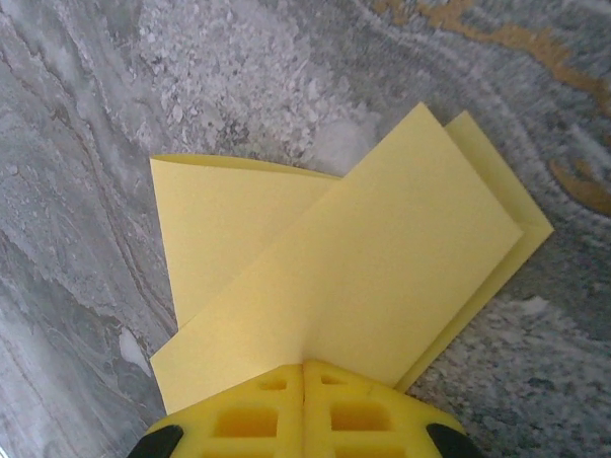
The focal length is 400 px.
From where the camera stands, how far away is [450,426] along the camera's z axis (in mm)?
62

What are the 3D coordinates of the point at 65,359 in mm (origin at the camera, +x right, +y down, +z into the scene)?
(-132, 71, 213)

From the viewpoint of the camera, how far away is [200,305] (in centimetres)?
10.5

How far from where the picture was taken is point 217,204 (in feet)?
0.30

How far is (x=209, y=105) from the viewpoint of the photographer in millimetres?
90

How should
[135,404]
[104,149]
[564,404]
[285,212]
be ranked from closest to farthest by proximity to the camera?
[564,404] < [285,212] < [104,149] < [135,404]

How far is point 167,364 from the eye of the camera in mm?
122

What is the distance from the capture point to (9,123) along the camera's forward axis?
168 mm

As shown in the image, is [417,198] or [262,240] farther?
[262,240]

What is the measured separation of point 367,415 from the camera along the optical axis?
2.80 inches

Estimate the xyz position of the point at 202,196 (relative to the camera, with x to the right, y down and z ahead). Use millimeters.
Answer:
(-24, -8, 92)

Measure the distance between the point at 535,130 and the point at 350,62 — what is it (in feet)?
0.10

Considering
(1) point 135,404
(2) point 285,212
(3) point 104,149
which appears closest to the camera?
(2) point 285,212

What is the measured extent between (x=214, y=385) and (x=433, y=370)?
2.54 inches

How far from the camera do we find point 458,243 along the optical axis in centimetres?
6.2

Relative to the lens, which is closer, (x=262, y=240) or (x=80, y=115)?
(x=262, y=240)

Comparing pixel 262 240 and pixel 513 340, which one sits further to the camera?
pixel 262 240

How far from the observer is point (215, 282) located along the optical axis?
9.9cm

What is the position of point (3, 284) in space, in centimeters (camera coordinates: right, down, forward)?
(-19.7, 3.6, 25.3)

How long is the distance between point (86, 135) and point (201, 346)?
0.260ft

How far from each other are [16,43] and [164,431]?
0.500 ft

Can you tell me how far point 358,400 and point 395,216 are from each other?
0.111 feet

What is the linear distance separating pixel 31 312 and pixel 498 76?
10.46 inches
